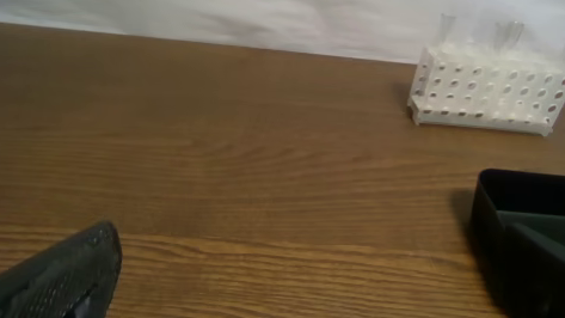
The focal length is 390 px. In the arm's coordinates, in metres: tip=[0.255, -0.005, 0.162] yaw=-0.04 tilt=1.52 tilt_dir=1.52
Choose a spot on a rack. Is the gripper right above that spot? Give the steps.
Rack: at (492, 95)
Going straight down, the gripper lands: below the picture
Error right in the picture ≈ 0.233 m
Error up in the picture ≈ 0.355 m
Picture right, in the arm's axes = (cos(yaw), sin(yaw)) = (cos(-0.04), sin(-0.04)) = (0.999, -0.040)
Picture up, in the arm's axes = (-sin(yaw), cos(yaw)) = (0.040, 0.999)
Move = error right * picture right + error up * picture up = 0.233 * (0.999, -0.040) + 0.355 * (0.040, 0.999) = (0.247, 0.345) m
New position = tip + move = (0.255, -0.005) + (0.247, 0.345) = (0.502, 0.340) m
Distance to move = sqrt(0.247^2 + 0.345^2) = 0.424 m
Lined up (within 0.02 m)? 0.424 >= 0.02, so no
